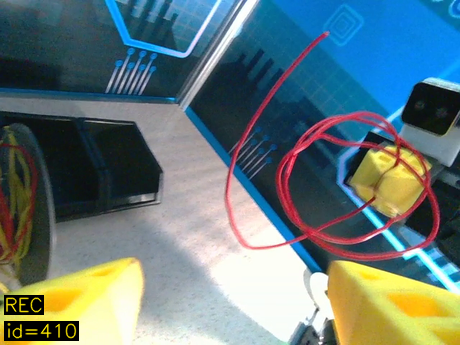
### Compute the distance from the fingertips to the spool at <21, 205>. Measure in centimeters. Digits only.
29.2

